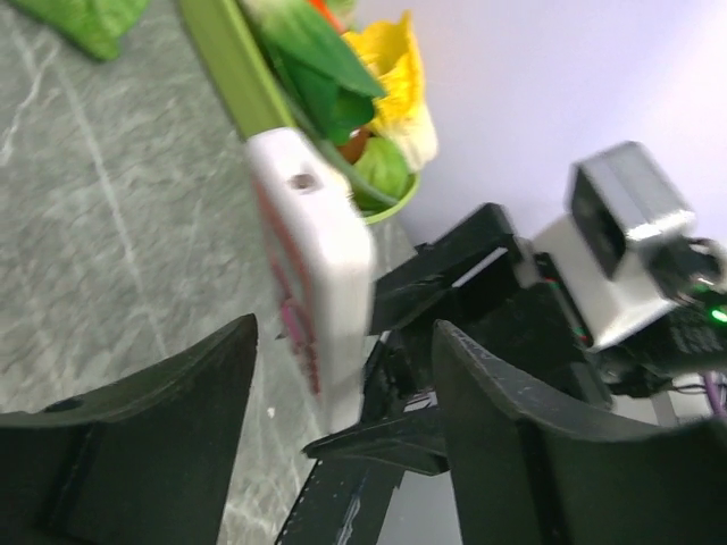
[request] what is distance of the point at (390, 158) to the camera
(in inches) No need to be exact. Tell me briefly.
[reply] Somewhere near 21 inches.
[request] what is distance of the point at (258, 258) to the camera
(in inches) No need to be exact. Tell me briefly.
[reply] Somewhere near 18 inches.
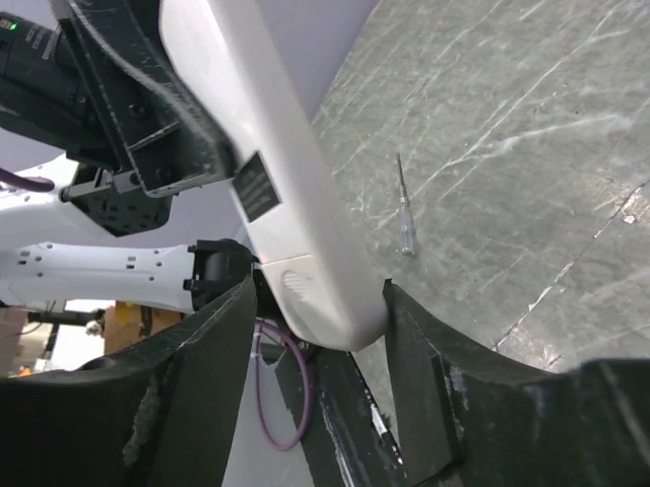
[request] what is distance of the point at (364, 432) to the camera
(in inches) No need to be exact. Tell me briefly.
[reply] Somewhere near 15 inches.
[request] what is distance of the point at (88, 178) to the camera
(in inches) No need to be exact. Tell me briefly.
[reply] Somewhere near 12 inches.
